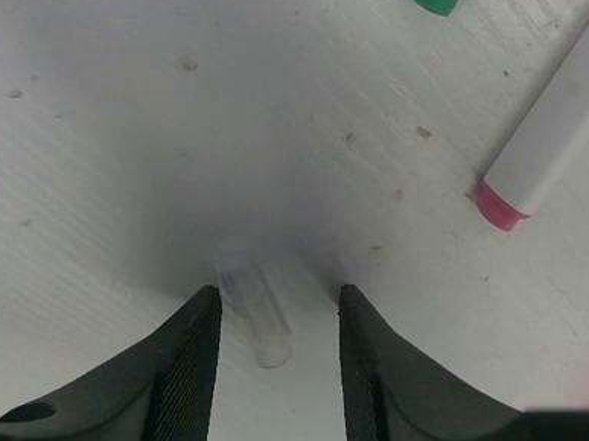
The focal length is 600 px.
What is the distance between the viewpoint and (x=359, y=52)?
0.117 metres

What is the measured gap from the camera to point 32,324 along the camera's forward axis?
156mm

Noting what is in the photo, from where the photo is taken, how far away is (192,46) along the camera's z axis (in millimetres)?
116

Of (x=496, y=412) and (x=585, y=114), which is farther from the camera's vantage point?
(x=585, y=114)

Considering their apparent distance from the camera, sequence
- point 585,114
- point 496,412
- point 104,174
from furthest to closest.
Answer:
point 104,174 > point 585,114 > point 496,412

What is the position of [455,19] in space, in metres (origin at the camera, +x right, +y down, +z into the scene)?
(0.031, -0.039, 0.113)

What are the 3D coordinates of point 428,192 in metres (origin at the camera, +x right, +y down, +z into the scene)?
(0.030, -0.006, 0.134)

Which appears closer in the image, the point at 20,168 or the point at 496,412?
the point at 496,412

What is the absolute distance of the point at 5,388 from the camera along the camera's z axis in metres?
0.170

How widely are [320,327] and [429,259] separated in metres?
0.034

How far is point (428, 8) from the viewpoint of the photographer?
0.346ft

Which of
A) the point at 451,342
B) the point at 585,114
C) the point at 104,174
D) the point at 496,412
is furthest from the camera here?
the point at 451,342

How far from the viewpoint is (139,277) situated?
0.147 meters

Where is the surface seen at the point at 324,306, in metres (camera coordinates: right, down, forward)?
(0.008, 0.022, 0.152)

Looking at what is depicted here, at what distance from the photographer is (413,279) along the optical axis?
0.147 meters

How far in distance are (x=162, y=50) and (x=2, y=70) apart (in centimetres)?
3.3

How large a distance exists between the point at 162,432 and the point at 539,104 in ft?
0.304

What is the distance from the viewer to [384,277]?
0.147m

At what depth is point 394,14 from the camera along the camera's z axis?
11.2 centimetres

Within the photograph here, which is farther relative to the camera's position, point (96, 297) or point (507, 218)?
point (96, 297)

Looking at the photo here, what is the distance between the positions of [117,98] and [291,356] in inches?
3.23

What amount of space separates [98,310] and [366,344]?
0.265ft

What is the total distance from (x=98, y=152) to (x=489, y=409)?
0.095 m
